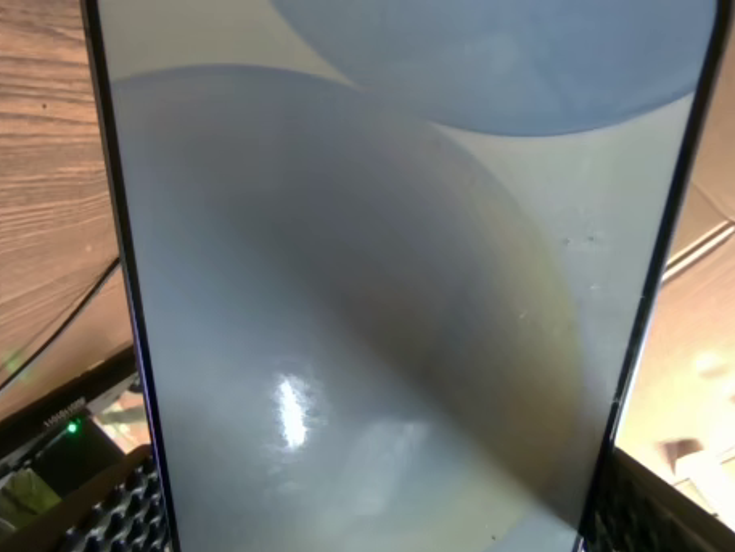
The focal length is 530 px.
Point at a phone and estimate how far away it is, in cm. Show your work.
Position in the image: (394, 290)
Edges: (134, 289), (653, 289)
Size in pixels = 653 - 134 = 519 px
Physical size: about 7.3 cm
Distance from the camera = focal length * physical size / size in pixels = 530 * 7.3 / 519 = 7.5 cm
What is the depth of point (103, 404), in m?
0.501
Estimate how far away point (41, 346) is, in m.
0.372
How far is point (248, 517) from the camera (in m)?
0.089
